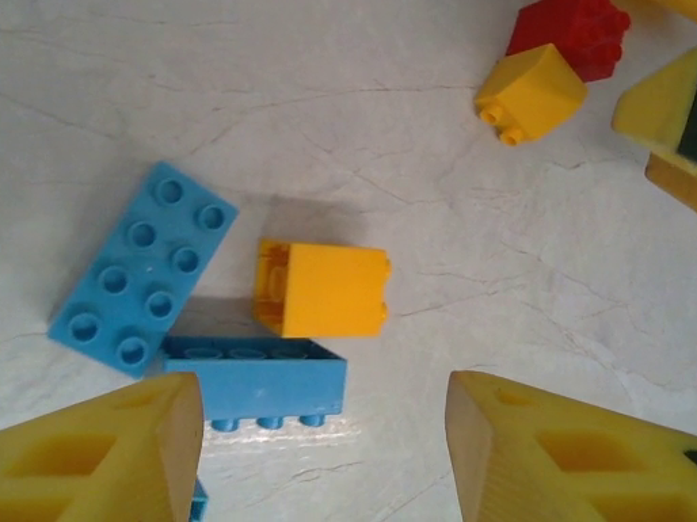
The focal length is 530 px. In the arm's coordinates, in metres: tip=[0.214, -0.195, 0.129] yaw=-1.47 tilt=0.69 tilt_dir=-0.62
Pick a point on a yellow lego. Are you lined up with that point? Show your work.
Yellow lego: at (316, 292)
Going straight down, the gripper lands at: (185, 319)
Offset right in the picture ≈ 0.041 m
Offset up in the picture ≈ 0.008 m
Picture right, in the arm's axes = (cos(yaw), sin(yaw)) = (cos(-1.47), sin(-1.47)) = (0.101, -0.995)
Picture up, in the arm's axes = (-sin(yaw), cos(yaw)) = (0.995, 0.101)
Move = offset right × picture right + offset up × picture up = 0.041 × (0.101, -0.995) + 0.008 × (0.995, 0.101) = (0.012, -0.040) m
New position = tip + move = (0.214, -0.195) + (0.012, -0.040) = (0.226, -0.235) m
Distance to move = √(0.012² + (-0.040)²) = 0.042 m
Lined up (within 0.02 m)? 0.042 ≥ 0.02, so no
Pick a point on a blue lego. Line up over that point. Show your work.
Blue lego: at (117, 316)
Going straight down, the gripper lands at: (185, 319)
Offset right in the picture ≈ -0.021 m
Offset up in the picture ≈ 0.003 m
Picture right, in the arm's axes = (cos(yaw), sin(yaw)) = (cos(-1.47), sin(-1.47)) = (0.101, -0.995)
Picture up, in the arm's axes = (-sin(yaw), cos(yaw)) = (0.995, 0.101)
Move = offset right × picture right + offset up × picture up = -0.021 × (0.101, -0.995) + 0.003 × (0.995, 0.101) = (0.001, 0.021) m
New position = tip + move = (0.214, -0.195) + (0.001, 0.021) = (0.215, -0.174) m
Distance to move = √(0.001² + 0.021²) = 0.021 m
Lined up to begin with (within 0.02 m)? 0.021 ≥ 0.02, so no
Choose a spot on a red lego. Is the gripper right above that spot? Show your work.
Red lego: at (578, 21)
Going straight down, the gripper lands at: (185, 319)
Offset right in the picture ≈ 0.165 m
Offset up in the picture ≈ 0.119 m
Picture right, in the arm's axes = (cos(yaw), sin(yaw)) = (cos(-1.47), sin(-1.47)) = (0.101, -0.995)
Picture up, in the arm's axes = (-sin(yaw), cos(yaw)) = (0.995, 0.101)
Move = offset right × picture right + offset up × picture up = 0.165 × (0.101, -0.995) + 0.119 × (0.995, 0.101) = (0.135, -0.152) m
New position = tip + move = (0.214, -0.195) + (0.135, -0.152) = (0.349, -0.347) m
Distance to move = √(0.135² + (-0.152)²) = 0.203 m
Lined up (within 0.02 m)? 0.203 ≥ 0.02, so no
